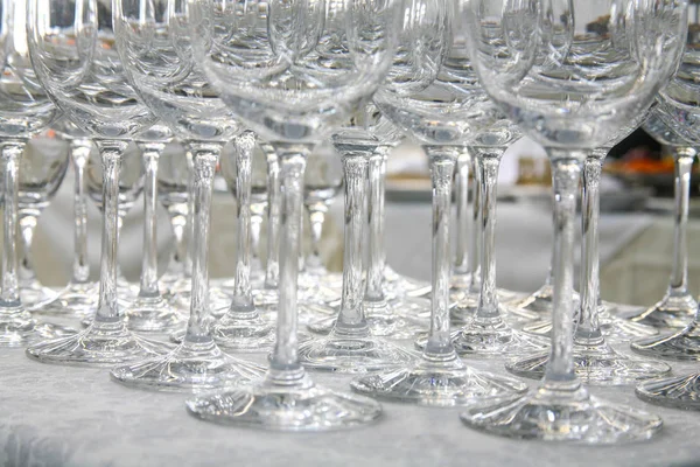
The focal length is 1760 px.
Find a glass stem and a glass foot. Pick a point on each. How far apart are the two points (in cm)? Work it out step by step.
Glass stem: at (288, 258), depth ≈ 62.3 cm
Glass foot: at (562, 418), depth ≈ 61.1 cm
Difference in the image plane ≈ 11.1 cm
Depth difference = 62.3 − 61.1 = 1.2 cm
Total distance = √(difference in the image plane² + depth difference²) = √(11.1² + 1.2²) = 11.2 cm
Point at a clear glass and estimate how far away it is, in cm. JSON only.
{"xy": [440, 349], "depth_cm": 68.5}
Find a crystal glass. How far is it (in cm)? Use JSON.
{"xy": [593, 307], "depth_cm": 75.6}
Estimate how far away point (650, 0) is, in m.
0.622
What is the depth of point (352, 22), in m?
0.610
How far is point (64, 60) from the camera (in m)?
0.710
